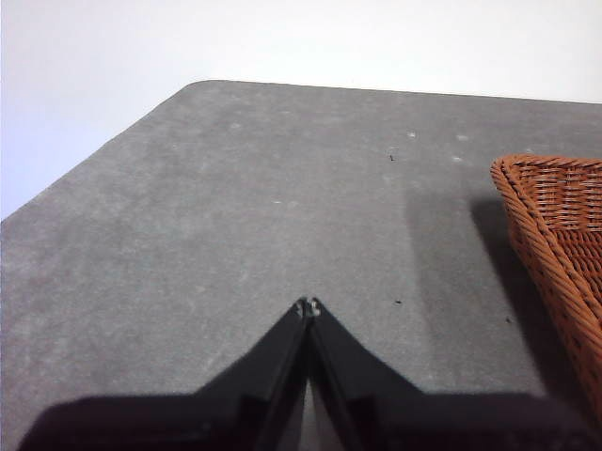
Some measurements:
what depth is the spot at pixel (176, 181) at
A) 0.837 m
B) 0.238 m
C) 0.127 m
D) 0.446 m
D)

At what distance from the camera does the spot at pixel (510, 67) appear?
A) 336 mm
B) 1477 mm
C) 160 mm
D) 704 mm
D)

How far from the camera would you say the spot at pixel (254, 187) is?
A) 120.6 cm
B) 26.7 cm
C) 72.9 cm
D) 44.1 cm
D)

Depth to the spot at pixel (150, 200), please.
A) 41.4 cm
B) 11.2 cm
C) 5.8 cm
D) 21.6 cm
A)

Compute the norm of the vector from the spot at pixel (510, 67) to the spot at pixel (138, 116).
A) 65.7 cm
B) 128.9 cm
A)

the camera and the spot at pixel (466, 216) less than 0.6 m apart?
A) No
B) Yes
B)

